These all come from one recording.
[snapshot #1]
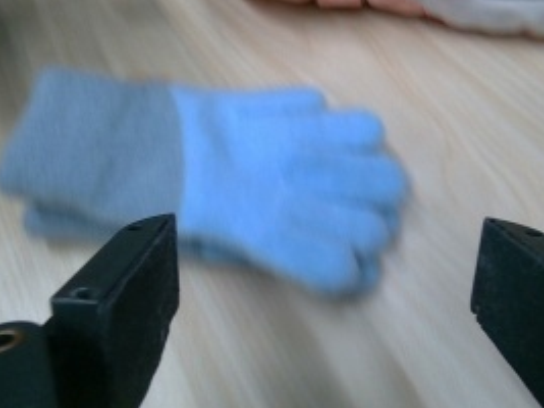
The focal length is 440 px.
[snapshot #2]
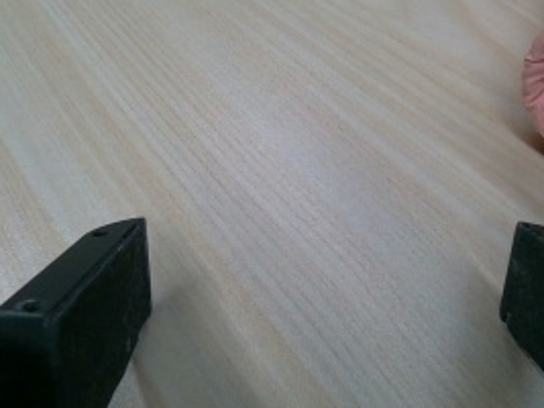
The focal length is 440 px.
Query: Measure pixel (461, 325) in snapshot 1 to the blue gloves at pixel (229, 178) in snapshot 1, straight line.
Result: 8.8 centimeters
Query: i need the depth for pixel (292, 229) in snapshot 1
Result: 13.8 centimeters
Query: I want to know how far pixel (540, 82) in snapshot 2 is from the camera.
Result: 10.8 centimeters
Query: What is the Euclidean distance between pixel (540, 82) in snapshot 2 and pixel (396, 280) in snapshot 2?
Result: 6.1 centimeters
